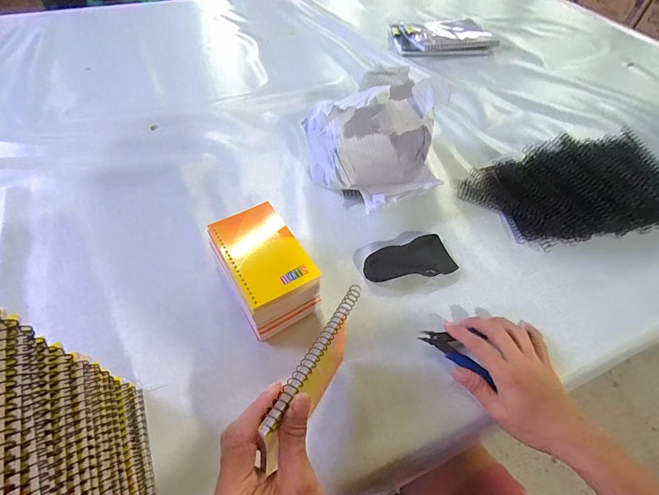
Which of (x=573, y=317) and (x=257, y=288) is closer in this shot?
(x=257, y=288)

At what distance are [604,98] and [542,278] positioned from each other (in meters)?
0.53

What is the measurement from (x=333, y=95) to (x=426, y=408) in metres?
0.61

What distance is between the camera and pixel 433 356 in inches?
14.91

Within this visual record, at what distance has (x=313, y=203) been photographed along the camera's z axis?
0.52m

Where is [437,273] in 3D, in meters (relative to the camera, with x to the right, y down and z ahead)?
(0.136, 0.033, 0.439)

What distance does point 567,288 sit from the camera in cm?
44.4

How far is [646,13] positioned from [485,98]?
1.35 metres

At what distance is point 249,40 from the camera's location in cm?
86.4

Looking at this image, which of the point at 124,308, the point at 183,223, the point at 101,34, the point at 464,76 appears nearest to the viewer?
the point at 124,308

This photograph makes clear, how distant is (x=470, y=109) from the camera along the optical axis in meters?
0.69

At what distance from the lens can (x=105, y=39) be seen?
0.85 m

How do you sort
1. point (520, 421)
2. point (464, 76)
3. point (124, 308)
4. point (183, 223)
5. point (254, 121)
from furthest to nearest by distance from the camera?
1. point (464, 76)
2. point (254, 121)
3. point (183, 223)
4. point (124, 308)
5. point (520, 421)

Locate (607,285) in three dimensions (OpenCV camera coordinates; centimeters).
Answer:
(36.8, 5.1, 46.0)

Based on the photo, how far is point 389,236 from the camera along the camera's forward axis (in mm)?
491

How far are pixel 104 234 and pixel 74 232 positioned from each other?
4.0 centimetres

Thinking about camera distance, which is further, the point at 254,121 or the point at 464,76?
the point at 464,76

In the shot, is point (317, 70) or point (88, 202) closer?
point (88, 202)

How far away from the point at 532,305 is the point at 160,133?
64.2 centimetres

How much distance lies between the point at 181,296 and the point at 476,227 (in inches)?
16.10

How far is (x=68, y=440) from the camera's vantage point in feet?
0.70

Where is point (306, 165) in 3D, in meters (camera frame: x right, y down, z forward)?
(-0.038, -0.135, 0.571)

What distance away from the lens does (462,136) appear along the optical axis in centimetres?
63.9
